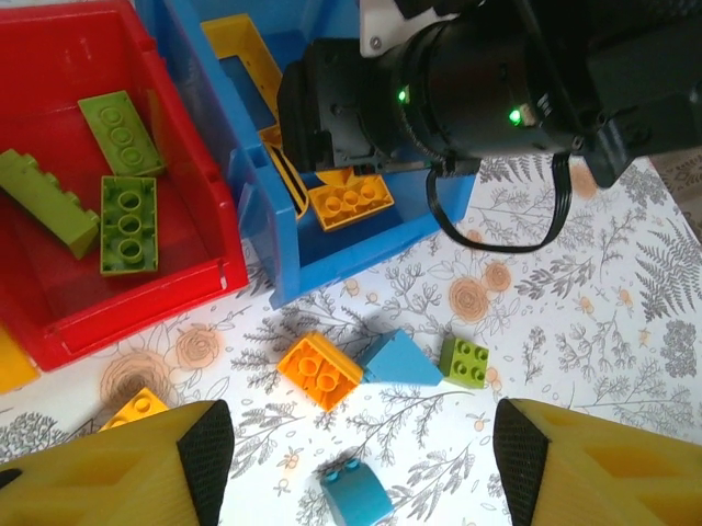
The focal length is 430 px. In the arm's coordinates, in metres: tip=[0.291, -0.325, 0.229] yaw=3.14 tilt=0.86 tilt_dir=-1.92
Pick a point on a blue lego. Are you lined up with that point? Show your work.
Blue lego: pixel (393, 361)
Going straight down, the gripper lands at: (242, 418)
Gap right in the picture: about 0.095 m
Gap up in the picture: about 0.036 m
Picture right, in the arm's axes = (cos(yaw), sin(yaw)) = (cos(3.14), sin(3.14)) = (-1.000, 0.002)
Picture up, in the arm's axes = (-sin(yaw), cos(yaw)) = (-0.002, -1.000)
Move = gap right * picture right + gap up * picture up = 0.095 * (-1.000, 0.002) + 0.036 * (-0.002, -1.000) = (-0.095, -0.036) m
New position = tip + move = (0.291, -0.325) + (-0.095, -0.036) = (0.196, -0.361) m
Distance to move = sqrt((-0.095)^2 + (-0.036)^2) = 0.102 m
Lined up (within 0.02 m)? 0.102 >= 0.02, so no
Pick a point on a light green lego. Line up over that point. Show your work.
Light green lego: pixel (35, 189)
Going straight down, the gripper lands at: (242, 418)
Gap right in the picture: about -0.130 m
Gap up in the picture: about 0.125 m
Picture right, in the arm's axes = (cos(yaw), sin(yaw)) = (cos(3.14), sin(3.14)) = (-1.000, 0.002)
Picture up, in the arm's axes = (-sin(yaw), cos(yaw)) = (-0.002, -1.000)
Move = gap right * picture right + gap up * picture up = -0.130 * (-1.000, 0.002) + 0.125 * (-0.002, -1.000) = (0.130, -0.125) m
New position = tip + move = (0.291, -0.325) + (0.130, -0.125) = (0.421, -0.450) m
Distance to move = sqrt(0.130^2 + (-0.125)^2) = 0.180 m
Lined up before the move (within 0.02 m)? 0.180 >= 0.02, so no
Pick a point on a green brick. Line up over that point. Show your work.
Green brick: pixel (113, 119)
Going straight down, the gripper lands at: (242, 418)
Gap right in the picture: about -0.103 m
Gap up in the picture: about 0.193 m
Picture right, in the arm's axes = (cos(yaw), sin(yaw)) = (cos(3.14), sin(3.14)) = (-1.000, 0.002)
Picture up, in the arm's axes = (-sin(yaw), cos(yaw)) = (-0.002, -1.000)
Move = gap right * picture right + gap up * picture up = -0.103 * (-1.000, 0.002) + 0.193 * (-0.002, -1.000) = (0.103, -0.193) m
New position = tip + move = (0.291, -0.325) + (0.103, -0.193) = (0.394, -0.518) m
Distance to move = sqrt(0.103^2 + (-0.193)^2) = 0.219 m
Lined up before the move (within 0.02 m)? 0.219 >= 0.02, so no
